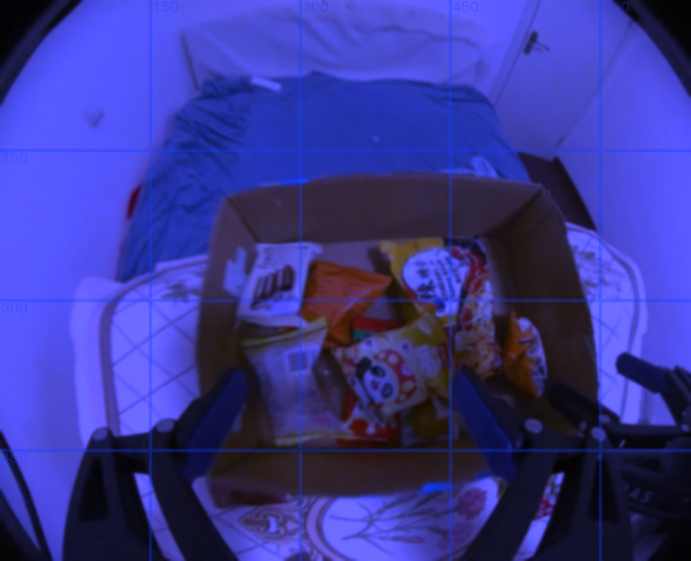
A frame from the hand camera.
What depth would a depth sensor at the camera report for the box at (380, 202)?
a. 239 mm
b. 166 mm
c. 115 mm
a

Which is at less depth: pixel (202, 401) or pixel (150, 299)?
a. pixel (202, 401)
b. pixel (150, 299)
a

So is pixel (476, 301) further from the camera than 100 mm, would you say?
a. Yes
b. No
a

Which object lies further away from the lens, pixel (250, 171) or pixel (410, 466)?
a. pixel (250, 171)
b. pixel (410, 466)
a

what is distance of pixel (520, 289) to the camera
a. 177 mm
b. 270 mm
b

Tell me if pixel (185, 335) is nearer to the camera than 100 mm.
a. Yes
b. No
b

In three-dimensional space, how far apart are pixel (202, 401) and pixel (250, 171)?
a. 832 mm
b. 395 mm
a

